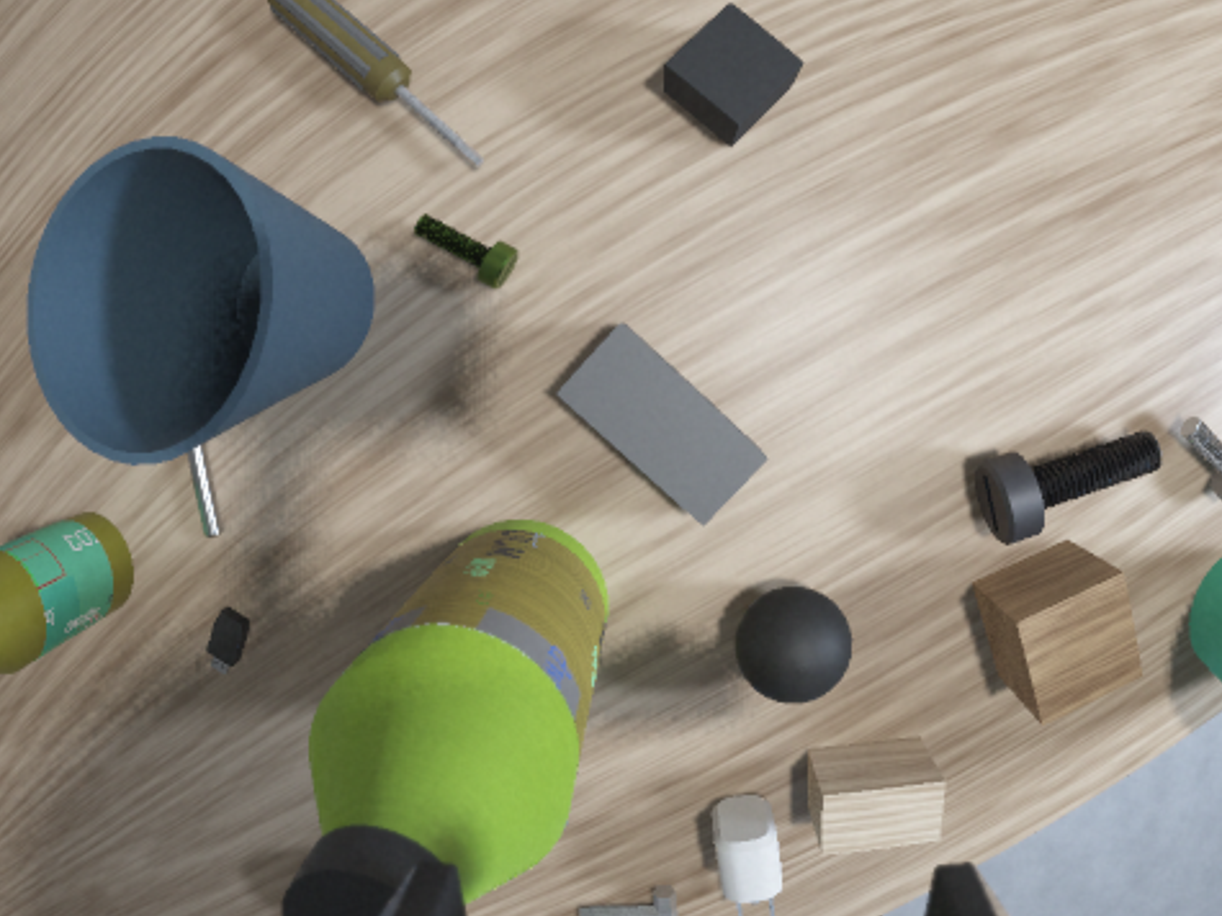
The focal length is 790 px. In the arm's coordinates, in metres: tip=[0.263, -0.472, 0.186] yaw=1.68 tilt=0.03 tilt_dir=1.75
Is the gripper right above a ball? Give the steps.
Ball: pixel (793, 644)
Spot straight below the gripper: (679, 572)
Gap right in the picture: about 0.036 m
Gap up in the picture: about -0.012 m
Picture right, in the arm's axes = (cos(yaw), sin(yaw)) = (cos(1.68), sin(1.68)) = (-0.109, 0.994)
Picture up, in the arm's axes = (-sin(yaw), cos(yaw)) = (-0.994, -0.109)
Move = gap right * picture right + gap up * picture up = 0.036 * (-0.109, 0.994) + (-0.012) * (-0.994, -0.109) = (0.008, 0.037) m
Goal = tip + move = (0.263, -0.472) + (0.008, 0.037) = (0.271, -0.435) m
Length of the move = sqrt(0.008^2 + 0.037^2) = 0.038 m
Lined up (within 0.02 m)? 0.038 >= 0.02, so no
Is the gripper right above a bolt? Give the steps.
Bolt: pixel (472, 250)
Spot straight below the gripper: (679, 572)
Gap right in the picture: about -0.066 m
Gap up in the picture: about 0.110 m
Picture right, in the arm's axes = (cos(yaw), sin(yaw)) = (cos(1.68), sin(1.68)) = (-0.109, 0.994)
Picture up, in the arm's axes = (-sin(yaw), cos(yaw)) = (-0.994, -0.109)
Move = gap right * picture right + gap up * picture up = -0.066 * (-0.109, 0.994) + 0.110 * (-0.994, -0.109) = (-0.102, -0.078) m
Goal = tip + move = (0.263, -0.472) + (-0.102, -0.078) = (0.161, -0.550) m
Length of the move = sqrt((-0.102)^2 + (-0.078)^2) = 0.128 m
Lined up (within 0.02 m)? 0.128 >= 0.02, so no
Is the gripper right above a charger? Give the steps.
Charger: pixel (747, 850)
Spot straight below the gripper: (679, 572)
Gap right in the picture: about 0.024 m
Gap up in the picture: about -0.094 m
Picture right, in the arm's axes = (cos(yaw), sin(yaw)) = (cos(1.68), sin(1.68)) = (-0.109, 0.994)
Picture up, in the arm's axes = (-sin(yaw), cos(yaw)) = (-0.994, -0.109)
Move = gap right * picture right + gap up * picture up = 0.024 * (-0.109, 0.994) + (-0.094) * (-0.994, -0.109) = (0.091, 0.034) m
Goal = tip + move = (0.263, -0.472) + (0.091, 0.034) = (0.354, -0.438) m
Length of the move = sqrt(0.091^2 + 0.034^2) = 0.097 m
Lined up (within 0.02 m)? 0.097 >= 0.02, so no
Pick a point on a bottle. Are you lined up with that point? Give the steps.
Bottle: pixel (454, 729)
Spot straight below the gripper: (679, 572)
Gap right in the picture: about -0.045 m
Gap up in the picture: about 0.009 m, after correcting for the viewing angle (in raw pixels, the point is below the landing spot)
Picture right, in the arm's axes = (cos(yaw), sin(yaw)) = (cos(1.68), sin(1.68)) = (-0.109, 0.994)
Picture up, in the arm's axes = (-sin(yaw), cos(yaw)) = (-0.994, -0.109)
Move = gap right * picture right + gap up * picture up = -0.045 * (-0.109, 0.994) + 0.009 * (-0.994, -0.109) = (-0.004, -0.046) m
Goal = tip + move = (0.263, -0.472) + (-0.004, -0.046) = (0.259, -0.518) m
Length of the move = sqrt((-0.004)^2 + (-0.046)^2) = 0.046 m
Lined up (within 0.02 m)? 0.046 >= 0.02, so no
